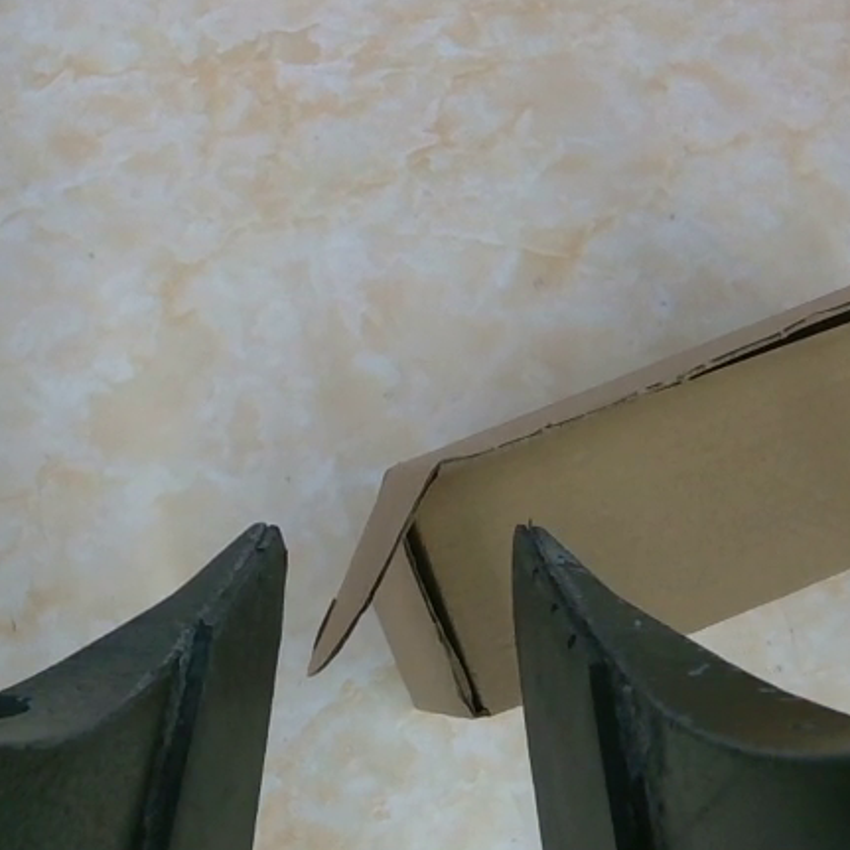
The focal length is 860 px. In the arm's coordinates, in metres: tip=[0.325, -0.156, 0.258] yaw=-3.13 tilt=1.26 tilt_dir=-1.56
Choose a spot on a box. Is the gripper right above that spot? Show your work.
Box: pixel (791, 448)
Where the gripper would land: (386, 694)
Error right in the picture ~ 0.103 m
Error up in the picture ~ 0.043 m
Picture right, in the arm's axes = (cos(yaw), sin(yaw)) = (cos(-3.13), sin(-3.13)) = (-1.000, -0.012)
Picture up, in the arm's axes = (-sin(yaw), cos(yaw)) = (0.012, -1.000)
Move = error right * picture right + error up * picture up = 0.103 * (-1.000, -0.012) + 0.043 * (0.012, -1.000) = (-0.102, -0.044) m
Target = tip + move = (0.325, -0.156) + (-0.102, -0.044) = (0.223, -0.200) m
Distance to move = sqrt((-0.102)**2 + (-0.044)**2) = 0.111 m
Lined up (within 0.02 m)? 0.111 >= 0.02, so no
